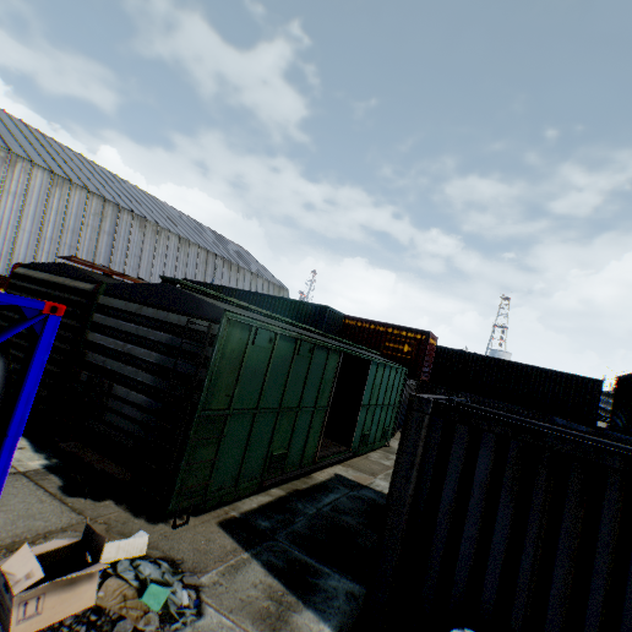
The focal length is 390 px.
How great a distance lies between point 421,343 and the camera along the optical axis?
907 inches

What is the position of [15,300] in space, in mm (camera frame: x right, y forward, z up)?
(-3159, 4169, 165)

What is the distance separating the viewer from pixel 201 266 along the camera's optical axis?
44.1 metres

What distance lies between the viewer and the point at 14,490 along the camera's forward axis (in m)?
6.24

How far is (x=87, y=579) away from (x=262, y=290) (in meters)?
51.3

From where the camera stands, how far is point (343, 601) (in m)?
5.53

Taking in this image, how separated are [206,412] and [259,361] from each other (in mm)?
1470

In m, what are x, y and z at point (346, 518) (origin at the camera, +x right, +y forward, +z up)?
(0.64, 8.38, -4.26)

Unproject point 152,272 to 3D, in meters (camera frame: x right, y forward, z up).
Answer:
(-15.68, 37.77, 4.21)

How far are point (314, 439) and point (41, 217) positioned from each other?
1157 inches

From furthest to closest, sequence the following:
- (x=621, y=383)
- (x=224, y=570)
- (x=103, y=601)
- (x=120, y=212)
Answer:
(x=120, y=212) → (x=621, y=383) → (x=224, y=570) → (x=103, y=601)

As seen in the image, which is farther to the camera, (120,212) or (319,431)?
(120,212)

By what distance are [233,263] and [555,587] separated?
47894mm

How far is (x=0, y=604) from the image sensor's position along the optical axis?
12.9 ft

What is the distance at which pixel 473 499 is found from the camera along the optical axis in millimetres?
4506

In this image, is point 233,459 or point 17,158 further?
point 17,158

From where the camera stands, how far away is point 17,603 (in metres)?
3.68

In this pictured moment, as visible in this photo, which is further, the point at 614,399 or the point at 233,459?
the point at 614,399

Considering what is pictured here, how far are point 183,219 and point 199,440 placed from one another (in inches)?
1901

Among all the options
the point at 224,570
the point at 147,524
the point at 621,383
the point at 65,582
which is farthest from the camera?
the point at 621,383

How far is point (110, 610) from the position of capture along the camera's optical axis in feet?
14.3

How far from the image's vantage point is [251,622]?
4.70 metres

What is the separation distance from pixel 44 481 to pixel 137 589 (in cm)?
317
